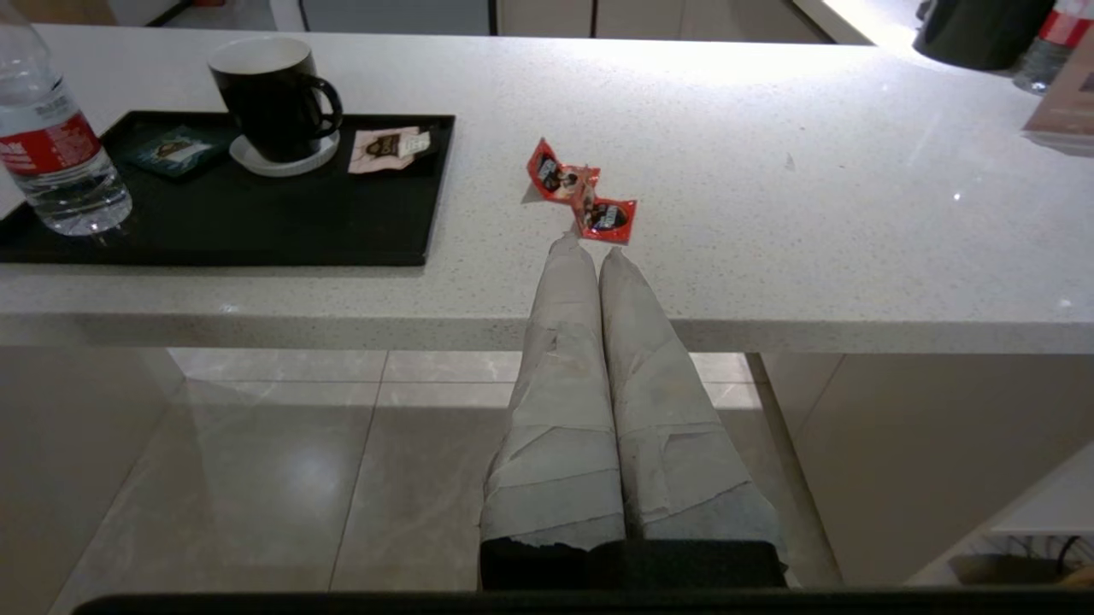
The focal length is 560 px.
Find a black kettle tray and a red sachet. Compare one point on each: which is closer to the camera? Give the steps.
Black kettle tray: pixel (226, 216), depth ≈ 46.8 cm
Red sachet: pixel (556, 178), depth ≈ 51.6 cm
Comparison: 46.8 < 51.6
Answer: black kettle tray
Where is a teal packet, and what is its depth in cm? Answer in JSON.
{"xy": [184, 148], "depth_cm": 53.8}
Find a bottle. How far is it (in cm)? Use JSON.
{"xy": [55, 156], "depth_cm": 41.1}
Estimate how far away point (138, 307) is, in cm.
40.1
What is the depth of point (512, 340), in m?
0.416
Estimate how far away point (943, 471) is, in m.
0.782
